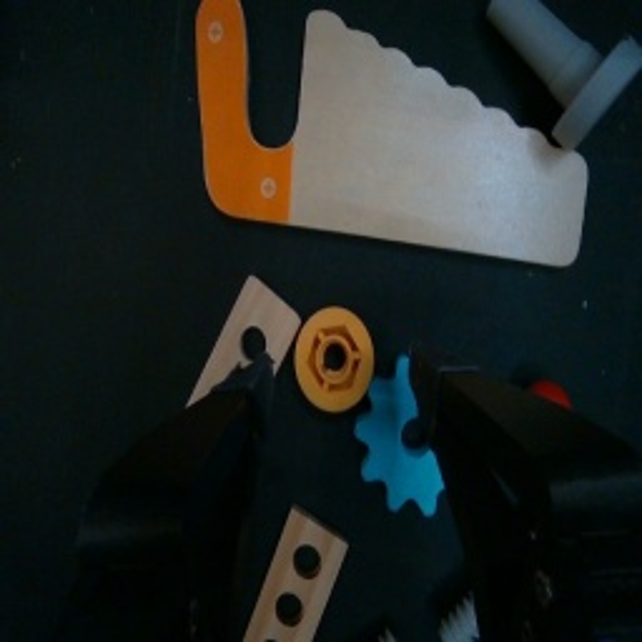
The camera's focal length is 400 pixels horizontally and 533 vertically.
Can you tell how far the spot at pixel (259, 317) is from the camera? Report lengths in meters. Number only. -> 0.179
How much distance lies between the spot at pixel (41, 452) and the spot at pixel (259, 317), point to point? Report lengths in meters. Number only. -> 0.116
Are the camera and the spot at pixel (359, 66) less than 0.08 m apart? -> no
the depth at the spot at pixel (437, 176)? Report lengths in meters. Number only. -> 0.179
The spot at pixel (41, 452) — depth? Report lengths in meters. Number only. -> 0.185
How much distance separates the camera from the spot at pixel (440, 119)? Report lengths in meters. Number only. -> 0.178
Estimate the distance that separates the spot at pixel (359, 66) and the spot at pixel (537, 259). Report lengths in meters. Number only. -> 0.105
